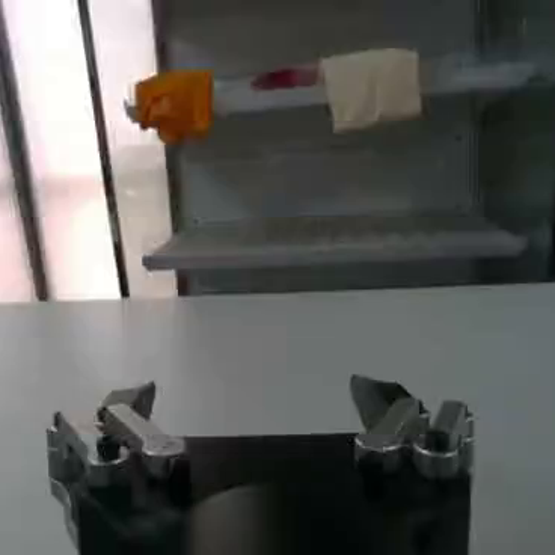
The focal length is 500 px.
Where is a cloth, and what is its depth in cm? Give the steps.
Location: (370, 77)
Opposite edges: (328, 96), (418, 79)
Size in the image = √((418 − 328)² + (96 − 79)²) = 92 px
True size ≈ 19.0 cm
Distance = focal length × true size / size in the image = 500 × 19.0 / 92 = 103.3 cm
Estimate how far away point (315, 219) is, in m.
1.469
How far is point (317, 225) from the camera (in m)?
1.406
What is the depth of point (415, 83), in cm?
104.6
